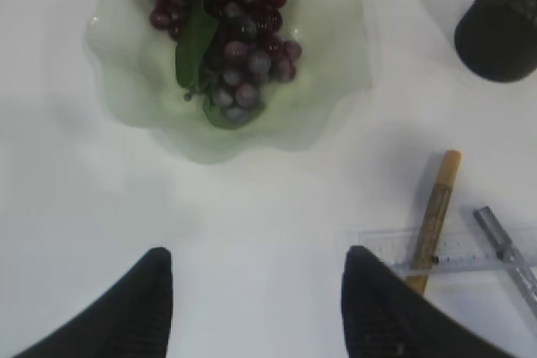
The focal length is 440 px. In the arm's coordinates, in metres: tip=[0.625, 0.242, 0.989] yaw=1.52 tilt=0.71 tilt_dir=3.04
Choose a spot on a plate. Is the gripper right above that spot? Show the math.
Plate: at (321, 94)
Spot straight below the gripper: (239, 303)
Gap right in the picture: about 0.066 m
Gap up in the picture: about 0.167 m
Picture right, in the arm's axes = (cos(yaw), sin(yaw)) = (cos(1.52), sin(1.52)) = (0.051, 0.999)
Picture up, in the arm's axes = (-sin(yaw), cos(yaw)) = (-0.999, 0.051)
Move = gap right * picture right + gap up * picture up = 0.066 * (0.051, 0.999) + 0.167 * (-0.999, 0.051) = (-0.163, 0.074) m
New position = tip + move = (0.625, 0.242) + (-0.163, 0.074) = (0.462, 0.316) m
Distance to move = sqrt((-0.163)^2 + 0.074^2) = 0.179 m
Lined up (within 0.02 m)? 0.179 >= 0.02, so no
